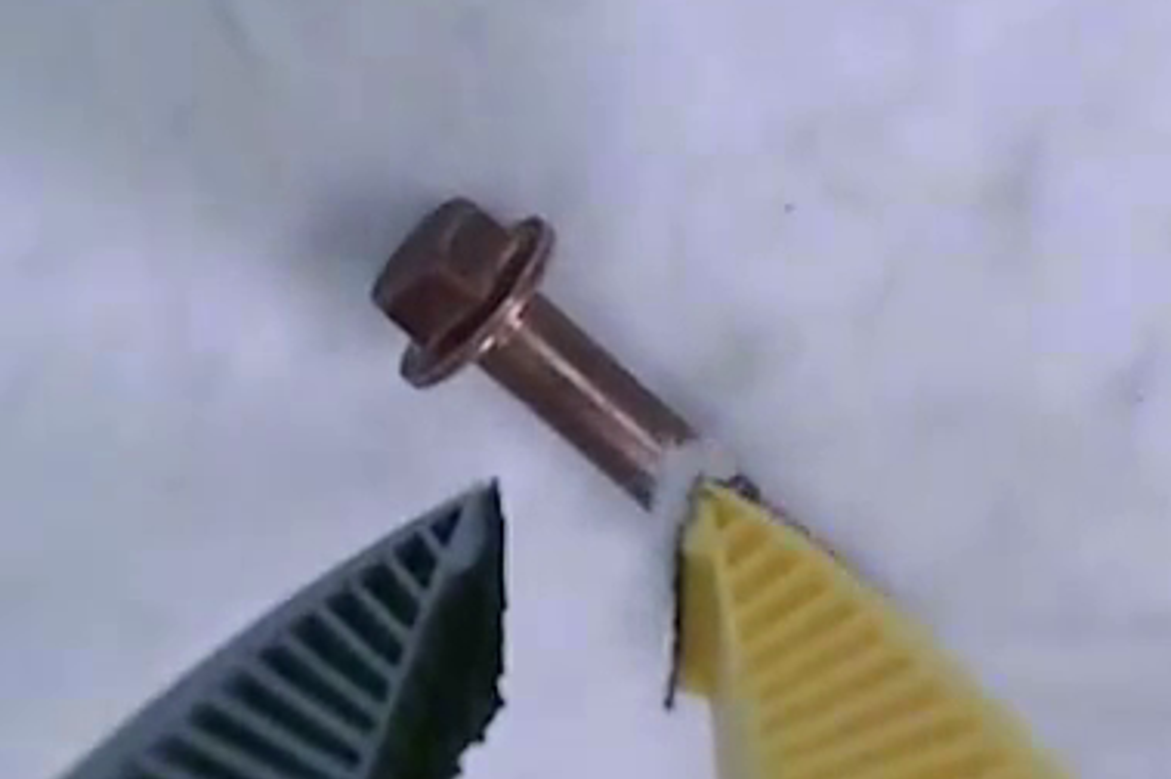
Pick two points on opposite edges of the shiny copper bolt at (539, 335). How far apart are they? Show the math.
Actual size ≈ 3.2 cm
Edges: (392, 257), (665, 402)
Size in pixels = √((665 − 392)² + (402 − 257)²) = 309 px
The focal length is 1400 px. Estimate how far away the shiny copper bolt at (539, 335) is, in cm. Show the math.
Distance = focal length × actual size ÷ size in pixels = 1400 × 3.2 ÷ 309 = 14.5 cm
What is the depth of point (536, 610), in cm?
15.6
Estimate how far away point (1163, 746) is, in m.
0.169
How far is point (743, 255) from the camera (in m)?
0.141
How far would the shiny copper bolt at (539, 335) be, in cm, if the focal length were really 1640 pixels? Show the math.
Distance = focal length × actual size ÷ size in pixels = 1640 × 3.2 ÷ 309 = 17.0 cm
